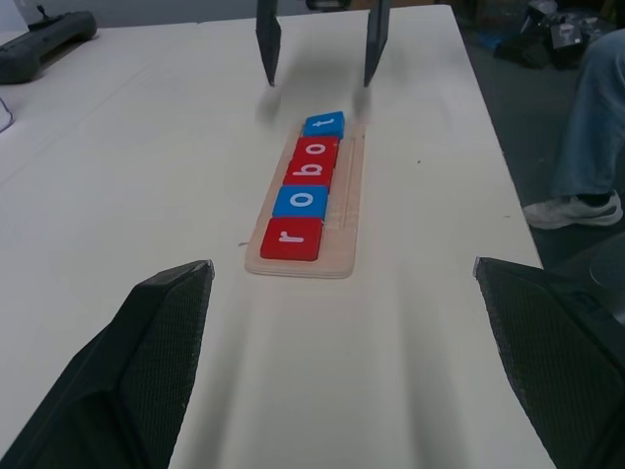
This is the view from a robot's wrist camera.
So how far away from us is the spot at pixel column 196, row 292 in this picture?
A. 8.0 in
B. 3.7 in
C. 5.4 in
B.
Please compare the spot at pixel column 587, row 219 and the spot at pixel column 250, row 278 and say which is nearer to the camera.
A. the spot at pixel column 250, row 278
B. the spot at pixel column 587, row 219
A.
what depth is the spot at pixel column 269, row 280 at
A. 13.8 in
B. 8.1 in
B.
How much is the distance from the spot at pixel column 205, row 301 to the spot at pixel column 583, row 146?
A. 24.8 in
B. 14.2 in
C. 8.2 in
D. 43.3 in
D.
